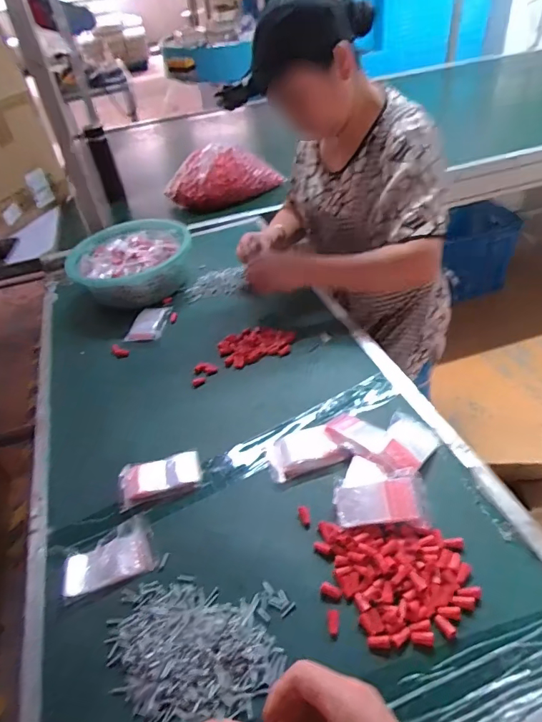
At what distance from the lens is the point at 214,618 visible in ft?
1.642

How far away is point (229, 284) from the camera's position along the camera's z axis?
1.057 metres

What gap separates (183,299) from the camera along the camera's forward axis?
102.0cm

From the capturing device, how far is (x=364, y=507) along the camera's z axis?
0.572 meters

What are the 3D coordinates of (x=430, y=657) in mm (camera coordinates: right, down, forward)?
(162, 303, 463)

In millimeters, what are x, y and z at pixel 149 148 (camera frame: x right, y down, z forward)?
(-626, -1100, 2346)

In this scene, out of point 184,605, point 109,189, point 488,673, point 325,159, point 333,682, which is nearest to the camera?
point 333,682

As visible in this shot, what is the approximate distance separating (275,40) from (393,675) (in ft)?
3.025

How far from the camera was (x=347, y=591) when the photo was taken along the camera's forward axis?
514mm

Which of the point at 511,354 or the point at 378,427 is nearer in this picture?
the point at 378,427

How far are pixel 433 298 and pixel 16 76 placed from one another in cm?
149.0

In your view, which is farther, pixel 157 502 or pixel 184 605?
pixel 157 502

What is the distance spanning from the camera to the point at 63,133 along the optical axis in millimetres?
1000

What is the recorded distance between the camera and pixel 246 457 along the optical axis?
26.21 inches

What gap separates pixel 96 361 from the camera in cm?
86.4

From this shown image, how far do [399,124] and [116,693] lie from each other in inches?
37.83

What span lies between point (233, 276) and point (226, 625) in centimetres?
75.4

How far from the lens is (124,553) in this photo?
569mm

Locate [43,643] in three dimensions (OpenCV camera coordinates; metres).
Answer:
(-0.252, 0.313, 0.502)

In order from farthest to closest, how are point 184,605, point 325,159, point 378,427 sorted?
point 325,159 > point 378,427 > point 184,605

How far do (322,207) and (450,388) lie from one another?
0.959 meters

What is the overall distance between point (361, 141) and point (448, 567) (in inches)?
31.73

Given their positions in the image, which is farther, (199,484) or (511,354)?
(511,354)
